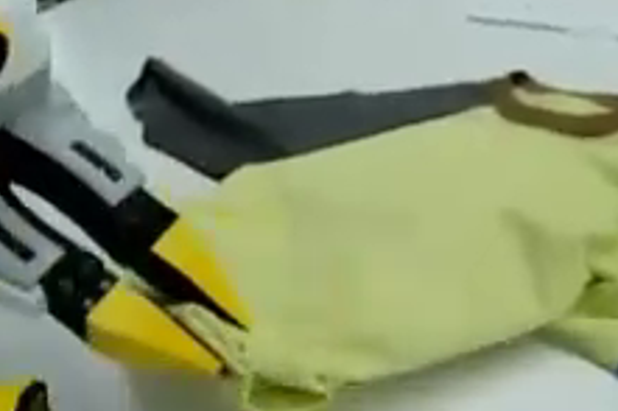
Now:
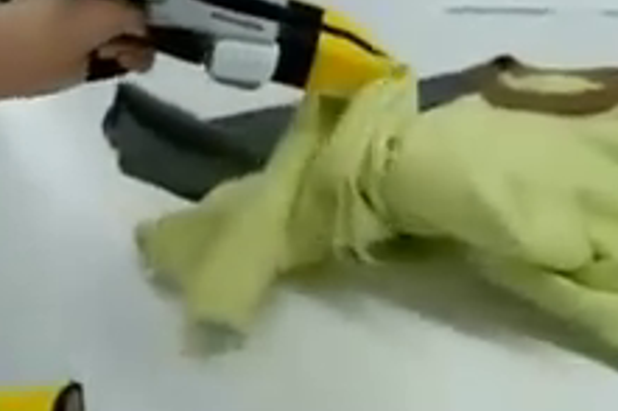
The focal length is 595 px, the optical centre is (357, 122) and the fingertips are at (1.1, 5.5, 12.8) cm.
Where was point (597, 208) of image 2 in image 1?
[595, 231]
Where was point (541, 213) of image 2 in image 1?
[543, 231]
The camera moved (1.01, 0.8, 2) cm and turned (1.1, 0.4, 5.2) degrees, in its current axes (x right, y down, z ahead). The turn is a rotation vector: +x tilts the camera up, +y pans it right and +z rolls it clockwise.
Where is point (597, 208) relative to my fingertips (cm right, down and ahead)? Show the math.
Match in image 1: (595, 231)
Lens distortion: too large to triangulate
Estimated depth ≈ 23.5 cm
Right of the camera ≈ 10.1 cm
Down from the camera ≈ 3.6 cm
From the fingertips = (right, down, depth) - fingertips = (10.1, 3.6, 23.5) - (1.1, 5.5, 12.8) = (9.0, -1.9, 10.7) cm
Is that point where the fingertips would close? no
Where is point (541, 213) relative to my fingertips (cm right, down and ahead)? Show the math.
Match in image 1: (543, 231)
Lens distortion: too large to triangulate
Estimated depth ≈ 22.0 cm
Right of the camera ≈ 7.1 cm
Down from the camera ≈ 3.5 cm
From the fingertips = (right, down, depth) - fingertips = (7.1, 3.5, 22.0) - (1.1, 5.5, 12.8) = (6.0, -2.0, 9.2) cm
Is that point where the fingertips would close? no
